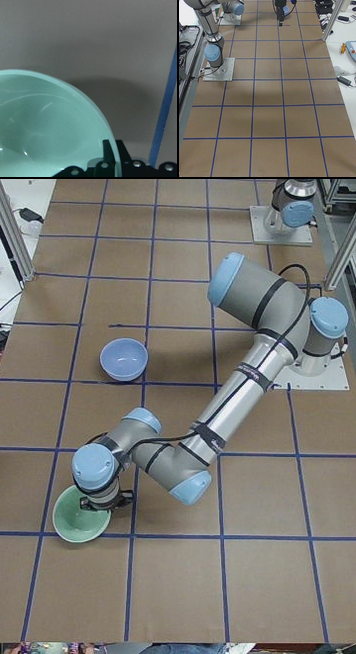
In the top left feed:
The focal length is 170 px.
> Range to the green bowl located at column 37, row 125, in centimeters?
Approx. 18.6 centimeters.
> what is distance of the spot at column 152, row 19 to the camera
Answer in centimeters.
Approx. 17.2 centimeters.
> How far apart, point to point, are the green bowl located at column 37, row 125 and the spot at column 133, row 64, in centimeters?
Approx. 12.2 centimeters.
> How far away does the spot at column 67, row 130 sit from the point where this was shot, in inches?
Approx. 7.2 inches.
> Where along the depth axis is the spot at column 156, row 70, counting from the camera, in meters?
Approx. 0.179 meters.
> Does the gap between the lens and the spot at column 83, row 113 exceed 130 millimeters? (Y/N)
Y.
